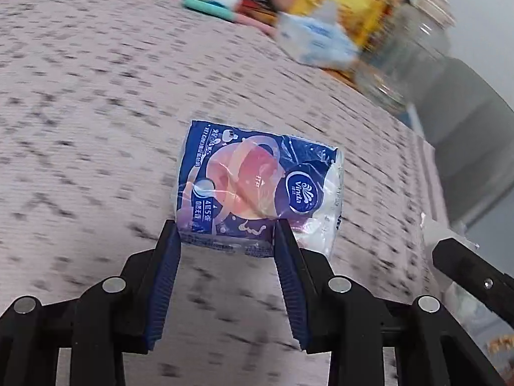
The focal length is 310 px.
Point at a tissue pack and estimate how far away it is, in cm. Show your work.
Location: (240, 179)
Opposite edges: (248, 254), (269, 133)
Size in pixels = sqrt((269 - 248)^2 + (254 - 133)^2) = 123 px
Physical size ≈ 5.2 cm
Depth = focal length * physical size / size in pixels = 310 * 5.2 / 123 = 13.1 cm
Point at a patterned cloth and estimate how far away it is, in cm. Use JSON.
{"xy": [2, 158], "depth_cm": 17.2}
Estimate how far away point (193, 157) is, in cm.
12.6
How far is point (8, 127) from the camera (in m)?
0.191
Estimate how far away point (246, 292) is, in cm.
17.7
